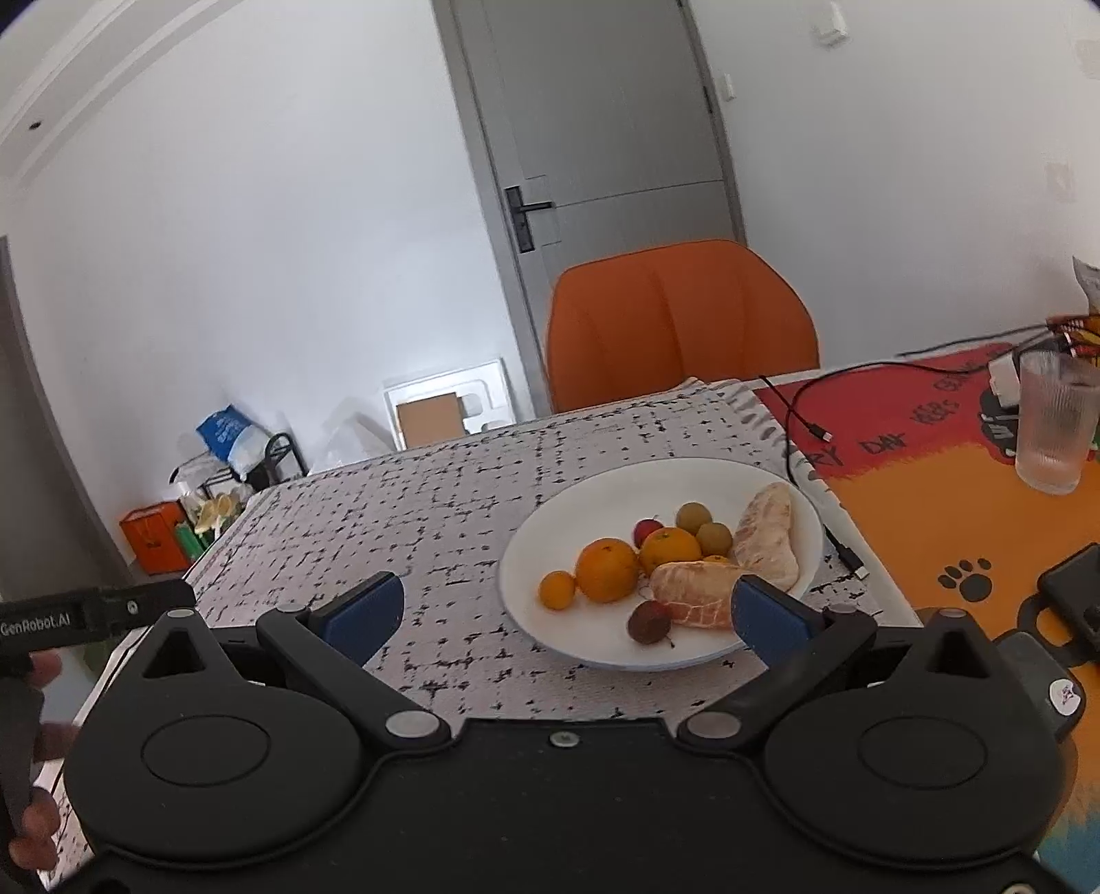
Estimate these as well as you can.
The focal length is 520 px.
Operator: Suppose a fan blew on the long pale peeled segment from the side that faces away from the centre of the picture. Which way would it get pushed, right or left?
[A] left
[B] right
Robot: [A] left
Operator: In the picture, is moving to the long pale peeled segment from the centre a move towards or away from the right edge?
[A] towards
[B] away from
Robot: [A] towards
